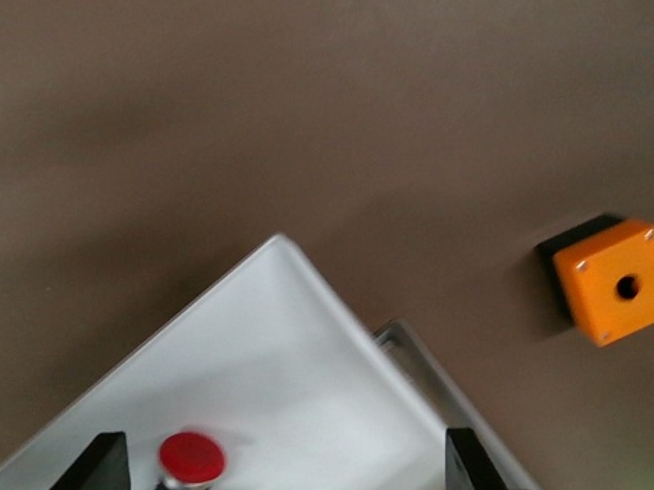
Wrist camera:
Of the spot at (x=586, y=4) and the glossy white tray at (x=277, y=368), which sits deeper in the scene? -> The spot at (x=586, y=4)
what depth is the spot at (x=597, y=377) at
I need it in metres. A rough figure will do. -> Approx. 0.51 metres
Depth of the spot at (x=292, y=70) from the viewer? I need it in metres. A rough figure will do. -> Approx. 0.42 metres
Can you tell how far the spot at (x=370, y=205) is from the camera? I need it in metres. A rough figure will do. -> Approx. 0.45 metres
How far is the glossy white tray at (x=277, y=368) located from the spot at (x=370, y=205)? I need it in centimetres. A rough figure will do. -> Approx. 18 centimetres
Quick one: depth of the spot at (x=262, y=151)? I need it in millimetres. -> Approx. 434 millimetres
